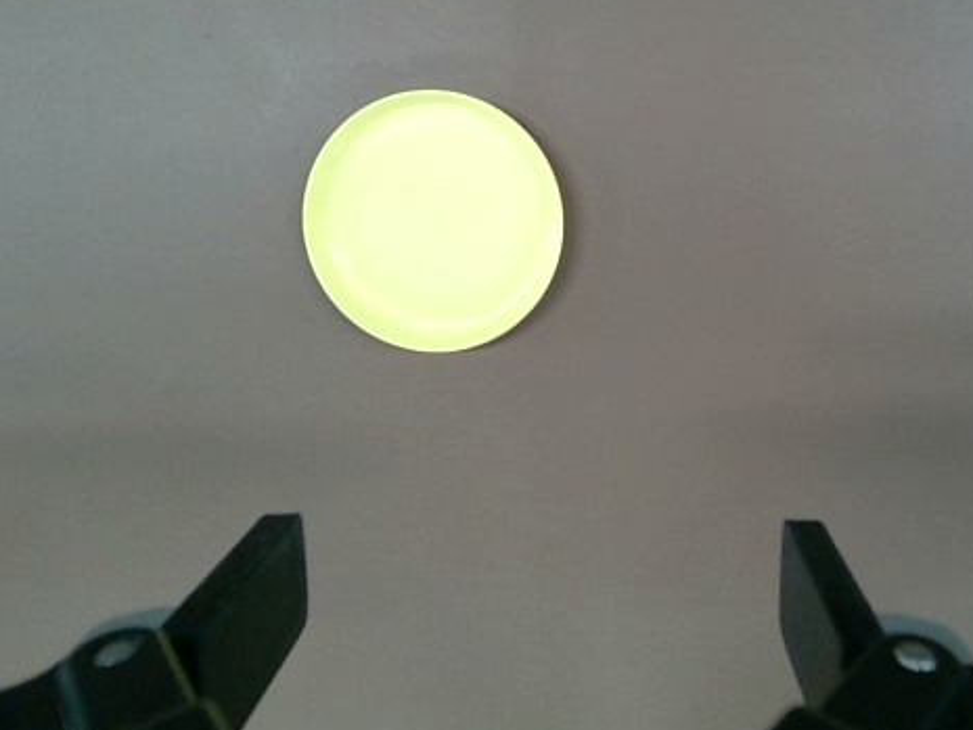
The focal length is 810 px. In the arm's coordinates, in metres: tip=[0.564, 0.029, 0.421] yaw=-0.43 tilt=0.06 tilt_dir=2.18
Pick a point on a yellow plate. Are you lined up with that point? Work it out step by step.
Yellow plate: at (430, 199)
Spot straight below the gripper: (614, 279)
Error right in the picture: about -0.131 m
Error up in the picture: about 0.058 m
Picture right, in the arm's axes = (cos(yaw), sin(yaw)) = (cos(-0.43), sin(-0.43)) = (0.909, -0.417)
Picture up, in the arm's axes = (-sin(yaw), cos(yaw)) = (0.417, 0.909)
Move = error right * picture right + error up * picture up = -0.131 * (0.909, -0.417) + 0.058 * (0.417, 0.909) = (-0.095, 0.107) m
Target = tip + move = (0.564, 0.029) + (-0.095, 0.107) = (0.469, 0.136) m
Length of the move = sqrt((-0.095)^2 + 0.107^2) = 0.143 m
Lined up (within 0.02 m)? 0.143 >= 0.02, so no
